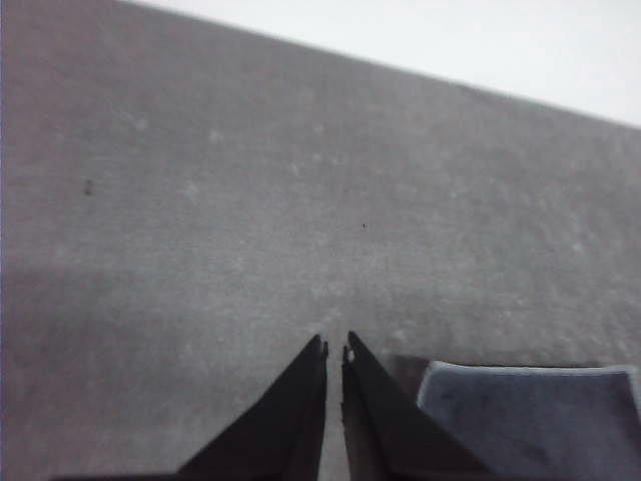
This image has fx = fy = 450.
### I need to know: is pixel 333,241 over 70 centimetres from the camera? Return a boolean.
False

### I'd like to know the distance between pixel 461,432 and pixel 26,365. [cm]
30.3 centimetres

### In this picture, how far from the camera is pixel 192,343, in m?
0.323 metres, roughly.

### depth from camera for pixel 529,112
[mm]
Pixel 529,112 sits about 709 millimetres away.

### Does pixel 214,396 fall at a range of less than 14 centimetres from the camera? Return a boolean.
False

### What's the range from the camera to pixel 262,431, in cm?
About 7.9 centimetres.

